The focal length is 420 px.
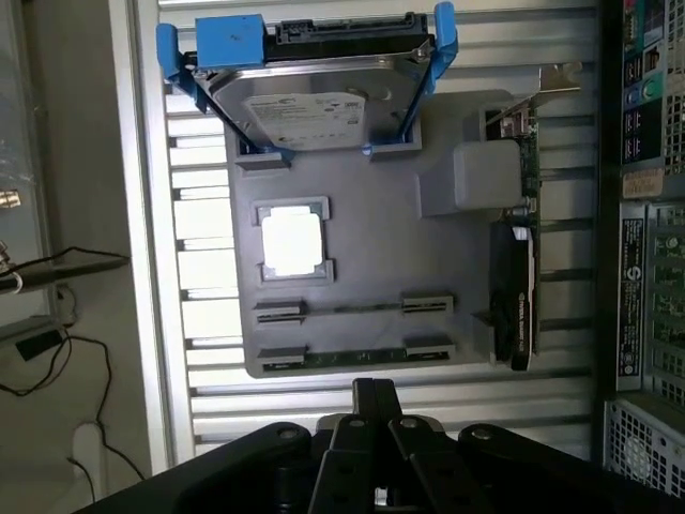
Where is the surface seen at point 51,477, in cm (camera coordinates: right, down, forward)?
(-87.3, 64.8, 125.4)

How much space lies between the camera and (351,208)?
31.9 cm

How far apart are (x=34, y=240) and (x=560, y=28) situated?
1.203 metres

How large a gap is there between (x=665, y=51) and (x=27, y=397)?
1.588 meters

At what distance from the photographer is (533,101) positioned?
216mm

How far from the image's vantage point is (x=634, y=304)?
31.1 cm

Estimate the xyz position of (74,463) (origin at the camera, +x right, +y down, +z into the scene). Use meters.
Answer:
(-0.791, 0.595, 1.232)

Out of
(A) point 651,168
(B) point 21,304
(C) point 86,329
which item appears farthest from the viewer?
(C) point 86,329

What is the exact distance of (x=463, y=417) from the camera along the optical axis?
33.9 centimetres

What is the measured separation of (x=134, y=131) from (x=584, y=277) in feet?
1.210

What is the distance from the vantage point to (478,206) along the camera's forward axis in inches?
7.20

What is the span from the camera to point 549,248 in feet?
1.076

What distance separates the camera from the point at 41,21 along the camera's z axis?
3.650 feet

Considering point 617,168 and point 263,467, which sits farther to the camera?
point 617,168

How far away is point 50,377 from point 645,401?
144.3cm

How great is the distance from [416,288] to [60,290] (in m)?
1.169

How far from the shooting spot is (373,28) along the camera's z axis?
6.55 inches

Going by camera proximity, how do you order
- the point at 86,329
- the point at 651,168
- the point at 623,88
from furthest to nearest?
the point at 86,329
the point at 623,88
the point at 651,168

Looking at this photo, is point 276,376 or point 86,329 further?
point 86,329

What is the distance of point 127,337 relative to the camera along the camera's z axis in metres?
1.210

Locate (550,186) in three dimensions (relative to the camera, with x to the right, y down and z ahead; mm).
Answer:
(162, -58, 324)

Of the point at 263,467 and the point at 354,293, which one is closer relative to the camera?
the point at 263,467

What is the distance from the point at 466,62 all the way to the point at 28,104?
119.0 centimetres
